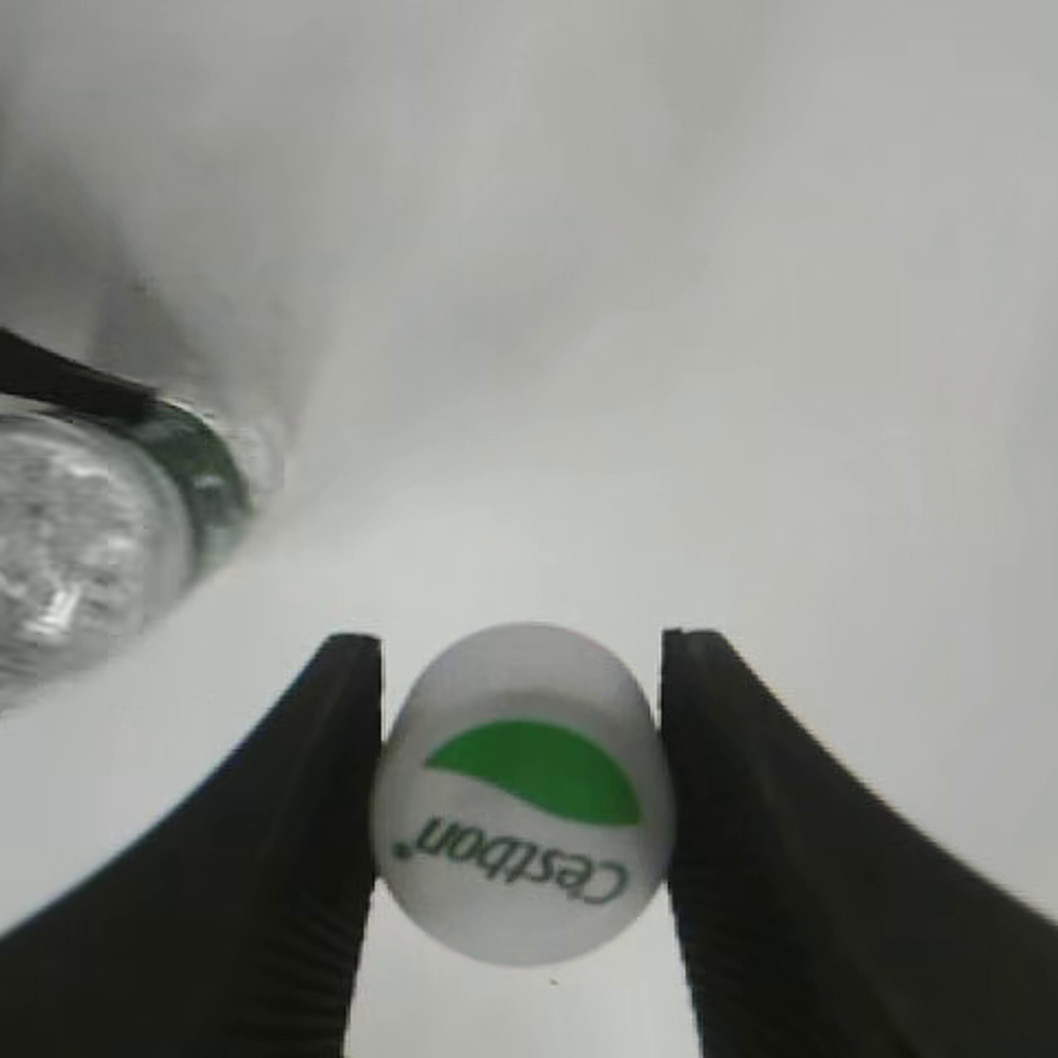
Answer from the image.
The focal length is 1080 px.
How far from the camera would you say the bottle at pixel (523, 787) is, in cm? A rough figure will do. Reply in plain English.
Looking through the camera, the bottle at pixel (523, 787) is about 10 cm away.
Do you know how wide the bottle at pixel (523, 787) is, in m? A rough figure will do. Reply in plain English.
The breadth of the bottle at pixel (523, 787) is about 0.03 m.
